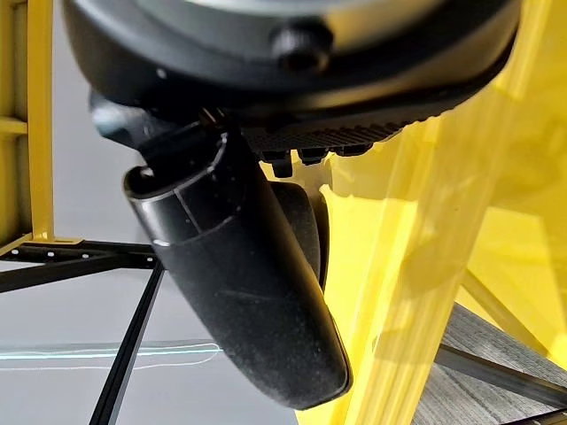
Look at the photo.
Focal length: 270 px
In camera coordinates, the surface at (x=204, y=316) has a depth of 6.5 cm.
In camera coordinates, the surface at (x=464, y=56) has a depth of 4.8 cm.
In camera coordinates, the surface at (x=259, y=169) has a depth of 6.2 cm.
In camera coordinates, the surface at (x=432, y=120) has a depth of 10.3 cm.
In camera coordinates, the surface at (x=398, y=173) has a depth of 11.0 cm.
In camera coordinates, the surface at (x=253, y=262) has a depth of 6.0 cm.
